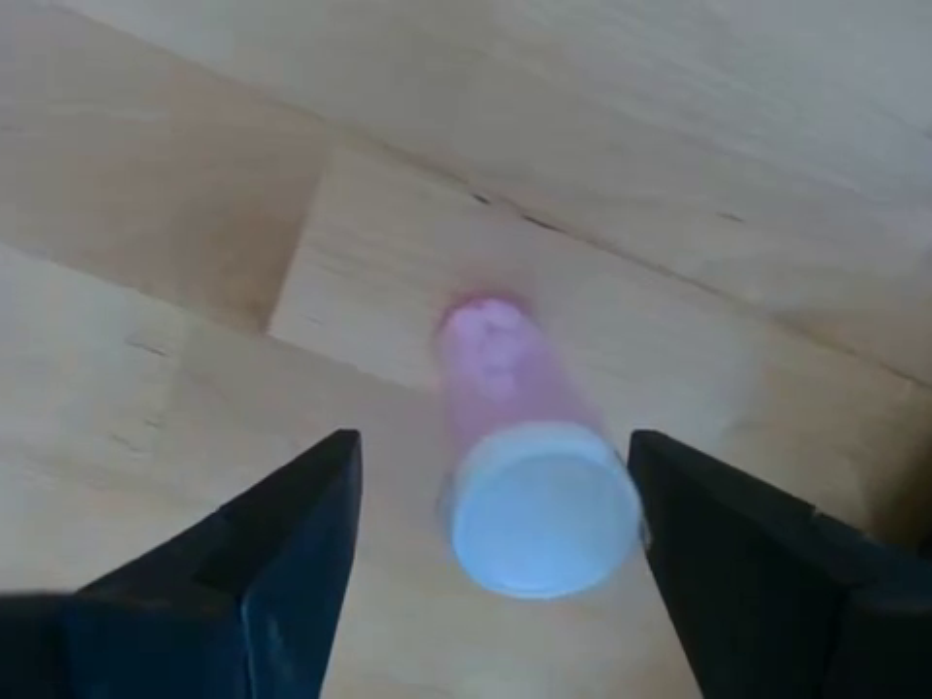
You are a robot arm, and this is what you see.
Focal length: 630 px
[request] How far the fingers are from the translucent pink plastic bottle @ (499, 379)?
a) 12 mm
b) 45 mm
c) 24 mm
[reply] a
[request] What's the distance from the claw tips to the smooth matt white cap @ (546, 509)?
a) 26 mm
b) 46 mm
[reply] a
